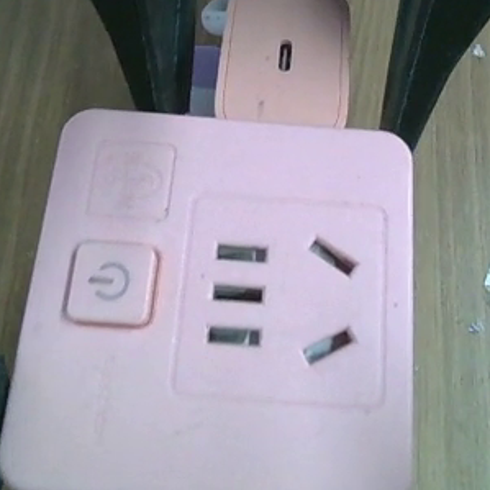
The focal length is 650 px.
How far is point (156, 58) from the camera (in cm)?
13.5
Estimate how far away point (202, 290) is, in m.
0.097
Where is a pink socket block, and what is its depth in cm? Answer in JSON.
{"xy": [213, 358], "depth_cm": 9.4}
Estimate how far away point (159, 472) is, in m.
0.088
